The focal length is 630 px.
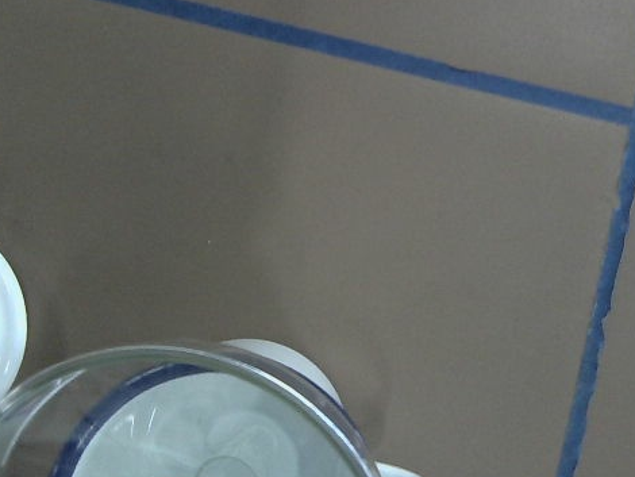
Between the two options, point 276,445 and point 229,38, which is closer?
point 276,445

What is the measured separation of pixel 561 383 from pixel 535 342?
0.93 inches

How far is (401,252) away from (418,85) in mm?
84

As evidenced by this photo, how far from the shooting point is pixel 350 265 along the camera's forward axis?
308mm

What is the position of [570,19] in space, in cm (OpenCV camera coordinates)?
(12.9, -11.2, 31.4)

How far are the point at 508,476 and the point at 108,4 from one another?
0.996ft

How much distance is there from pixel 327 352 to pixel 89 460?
12.5 cm

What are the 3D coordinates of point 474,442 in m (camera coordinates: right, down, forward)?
(0.077, 0.100, 0.305)

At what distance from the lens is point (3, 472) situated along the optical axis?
210mm

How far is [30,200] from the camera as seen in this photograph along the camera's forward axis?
310 mm

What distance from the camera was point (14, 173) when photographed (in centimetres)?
31.0

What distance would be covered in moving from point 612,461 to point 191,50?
0.955 ft

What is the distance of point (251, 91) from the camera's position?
1.023 ft

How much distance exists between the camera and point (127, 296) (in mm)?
308

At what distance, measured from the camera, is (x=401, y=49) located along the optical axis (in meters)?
0.313

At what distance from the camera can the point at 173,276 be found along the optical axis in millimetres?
308

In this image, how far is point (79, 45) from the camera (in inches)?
12.31

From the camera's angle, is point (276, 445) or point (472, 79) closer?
point (276, 445)

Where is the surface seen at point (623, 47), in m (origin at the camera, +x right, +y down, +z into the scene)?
(0.157, -0.098, 0.313)

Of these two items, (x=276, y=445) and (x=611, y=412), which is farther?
(x=611, y=412)

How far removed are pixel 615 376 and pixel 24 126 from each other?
0.315 meters
